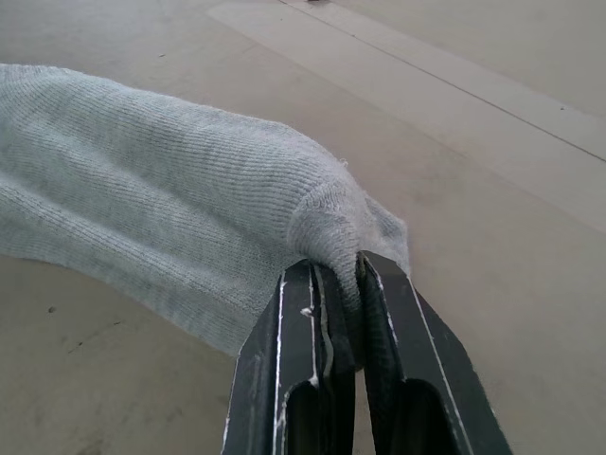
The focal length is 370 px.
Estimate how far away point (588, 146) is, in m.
0.165
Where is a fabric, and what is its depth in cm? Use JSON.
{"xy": [182, 203], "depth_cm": 12.0}
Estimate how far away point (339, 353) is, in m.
0.063
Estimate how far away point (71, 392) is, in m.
0.120
